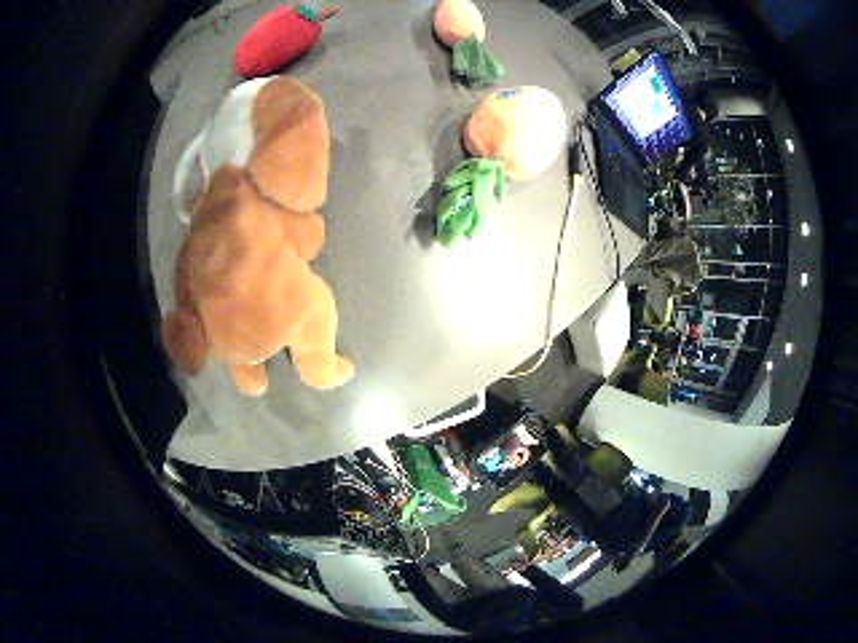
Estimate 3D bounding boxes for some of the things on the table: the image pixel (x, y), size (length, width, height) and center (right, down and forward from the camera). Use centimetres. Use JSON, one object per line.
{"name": "plush vegetable with leaves", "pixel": [513, 132], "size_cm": [14.8, 7.4, 8.1], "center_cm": [5.5, -12.3, 12.0]}

